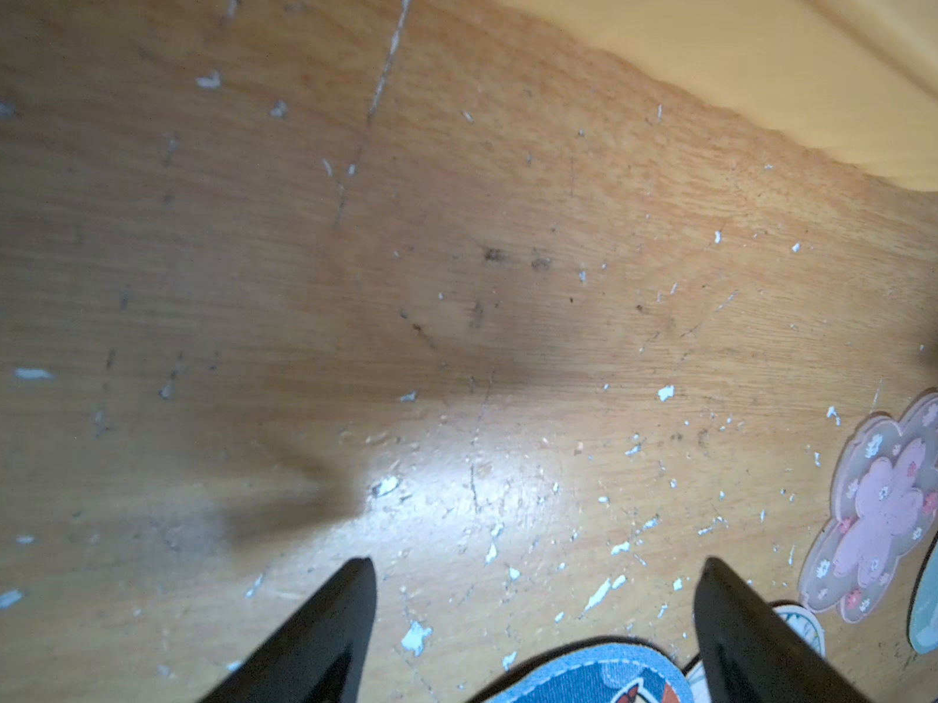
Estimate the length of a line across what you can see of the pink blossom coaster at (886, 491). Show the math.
Real size ≈ 14.7 cm
Edge pixels: (844, 618), (916, 402)
Apparent size = √((916 − 844)² + (618 − 402)²) = 228 px
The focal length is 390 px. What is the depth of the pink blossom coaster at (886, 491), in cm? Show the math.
Depth = focal length × real size ÷ apparent size = 390 × 14.7 ÷ 228 = 25.1 cm
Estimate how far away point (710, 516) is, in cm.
18.0
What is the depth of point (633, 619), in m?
0.173
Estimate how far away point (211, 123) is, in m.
0.080
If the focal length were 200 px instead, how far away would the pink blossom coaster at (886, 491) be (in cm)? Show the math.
Depth = focal length × real size ÷ apparent size = 200 × 14.7 ÷ 228 = 12.9 cm
